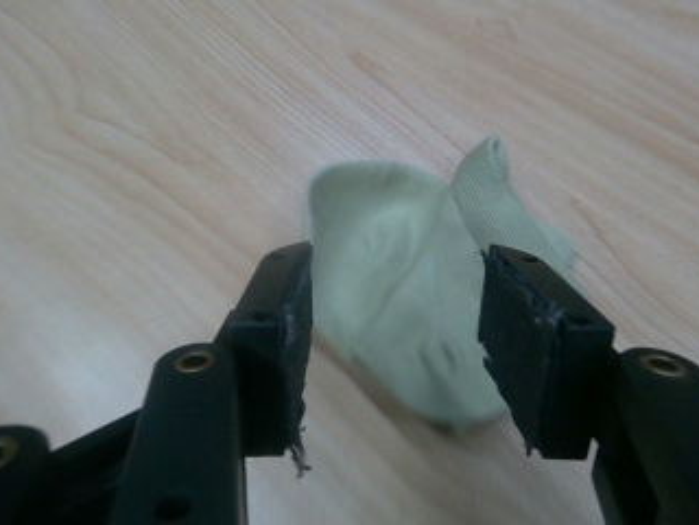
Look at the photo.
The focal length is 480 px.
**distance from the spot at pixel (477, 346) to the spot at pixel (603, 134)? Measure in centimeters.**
The distance is about 11.0cm.

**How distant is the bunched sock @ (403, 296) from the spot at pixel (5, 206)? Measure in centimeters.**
Roughly 16.9cm in a straight line.

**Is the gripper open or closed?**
It is open

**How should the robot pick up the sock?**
Pinch a fold of the fabric gently and lift it slowly so it doesn't slip out.

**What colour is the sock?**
Pale green

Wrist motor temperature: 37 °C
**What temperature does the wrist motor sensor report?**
37 °C

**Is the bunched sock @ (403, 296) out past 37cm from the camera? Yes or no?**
No.

